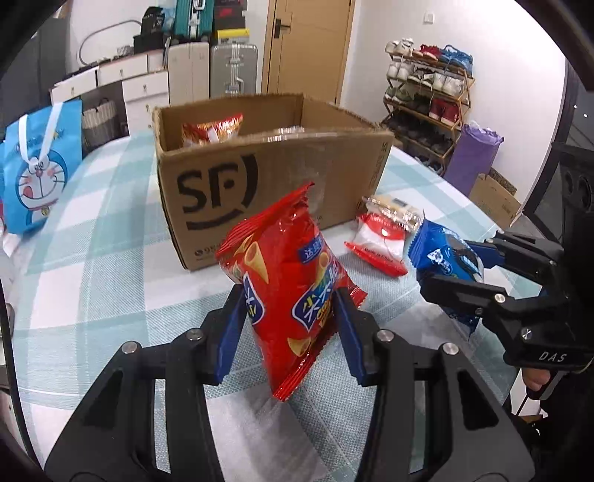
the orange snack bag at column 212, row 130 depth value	23.2 centimetres.
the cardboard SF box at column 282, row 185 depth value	18.7 centimetres.
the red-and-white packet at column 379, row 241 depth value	21.8 centimetres.
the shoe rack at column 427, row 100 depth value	141.3 centimetres.
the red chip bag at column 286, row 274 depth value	9.8 centimetres.
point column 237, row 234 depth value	11.4 centimetres.
